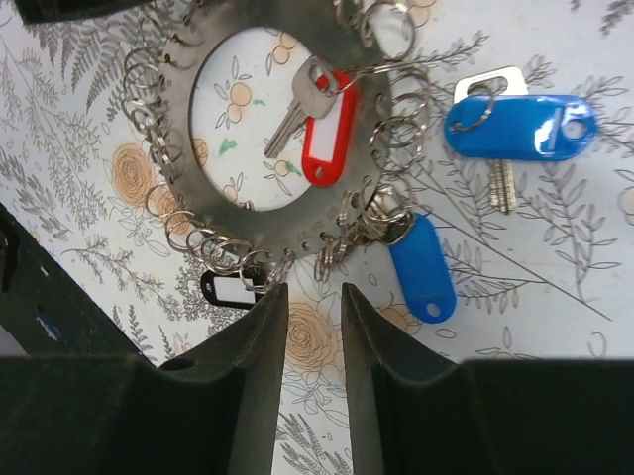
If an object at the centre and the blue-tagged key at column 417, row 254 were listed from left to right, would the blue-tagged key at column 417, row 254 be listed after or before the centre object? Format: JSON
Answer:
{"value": "after"}
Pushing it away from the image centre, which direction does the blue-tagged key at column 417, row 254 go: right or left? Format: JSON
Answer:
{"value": "right"}
